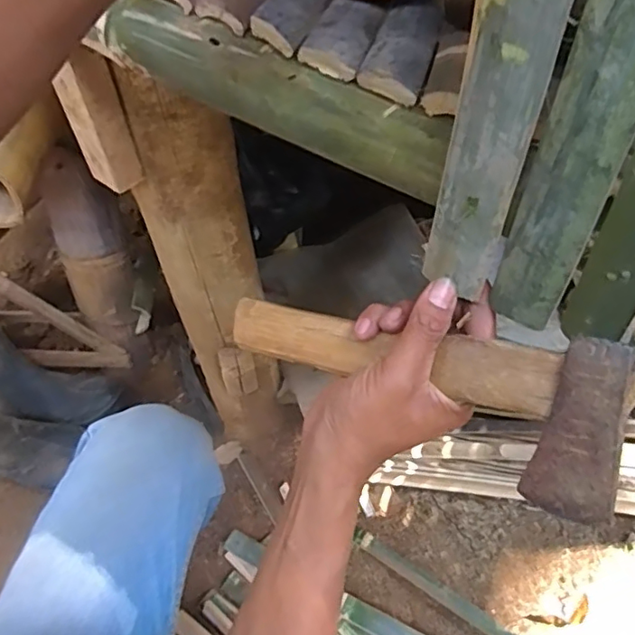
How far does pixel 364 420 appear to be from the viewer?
11.81 inches

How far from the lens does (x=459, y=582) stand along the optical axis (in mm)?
804

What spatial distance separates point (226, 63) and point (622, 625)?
0.870 metres

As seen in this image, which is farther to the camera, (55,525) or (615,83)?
(55,525)

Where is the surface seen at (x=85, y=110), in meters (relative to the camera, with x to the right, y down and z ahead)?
(-0.188, -0.166, 0.509)

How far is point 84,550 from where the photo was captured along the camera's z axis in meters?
0.500

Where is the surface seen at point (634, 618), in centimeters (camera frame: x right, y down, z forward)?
(47.2, 44.6, 74.2)

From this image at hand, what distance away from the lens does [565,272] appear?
26.5cm

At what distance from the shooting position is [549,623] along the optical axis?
2.477 ft

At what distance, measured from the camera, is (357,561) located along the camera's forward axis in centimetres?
82.1

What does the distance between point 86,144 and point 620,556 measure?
90.3cm

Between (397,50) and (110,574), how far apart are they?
474 millimetres

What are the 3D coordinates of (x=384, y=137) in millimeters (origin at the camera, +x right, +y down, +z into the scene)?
(36, -91, 300)

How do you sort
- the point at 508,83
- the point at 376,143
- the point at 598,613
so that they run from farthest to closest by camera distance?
the point at 598,613 > the point at 376,143 > the point at 508,83

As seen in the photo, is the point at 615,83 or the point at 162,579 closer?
the point at 615,83

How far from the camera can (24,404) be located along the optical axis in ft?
3.028

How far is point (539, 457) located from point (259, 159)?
89.4 centimetres

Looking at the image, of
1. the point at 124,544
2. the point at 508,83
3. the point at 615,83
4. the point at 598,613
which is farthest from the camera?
the point at 598,613

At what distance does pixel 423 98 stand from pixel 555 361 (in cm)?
14.5

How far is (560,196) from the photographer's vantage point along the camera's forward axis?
24.3 cm

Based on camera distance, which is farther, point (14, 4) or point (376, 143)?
point (376, 143)

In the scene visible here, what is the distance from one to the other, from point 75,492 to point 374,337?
357mm

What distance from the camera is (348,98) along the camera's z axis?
12.14 inches
